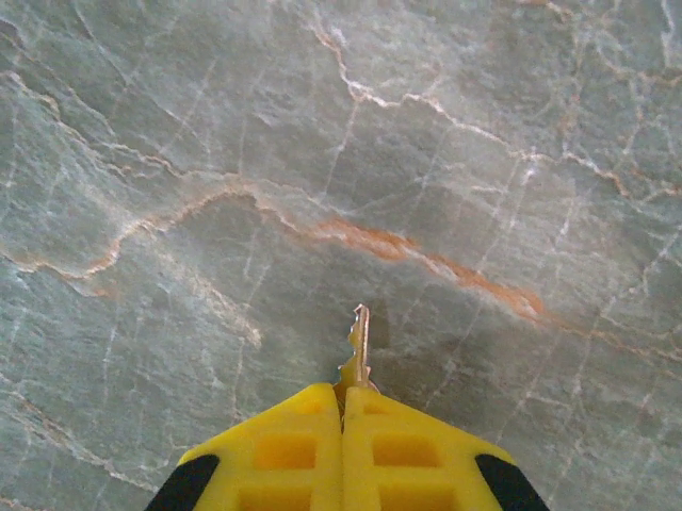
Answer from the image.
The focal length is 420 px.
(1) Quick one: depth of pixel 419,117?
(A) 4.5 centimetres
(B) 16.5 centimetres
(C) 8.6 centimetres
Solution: C
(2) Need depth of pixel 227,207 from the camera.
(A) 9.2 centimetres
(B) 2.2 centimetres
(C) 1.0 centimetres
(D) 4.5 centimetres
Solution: A
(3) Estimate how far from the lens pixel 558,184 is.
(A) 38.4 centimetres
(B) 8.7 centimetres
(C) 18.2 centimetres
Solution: B
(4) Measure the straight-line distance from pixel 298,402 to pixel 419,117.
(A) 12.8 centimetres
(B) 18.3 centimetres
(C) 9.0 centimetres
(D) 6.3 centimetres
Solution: D
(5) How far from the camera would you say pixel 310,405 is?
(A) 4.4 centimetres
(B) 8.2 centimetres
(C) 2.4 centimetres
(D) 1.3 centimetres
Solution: B
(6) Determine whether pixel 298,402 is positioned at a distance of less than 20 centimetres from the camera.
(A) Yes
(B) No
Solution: A
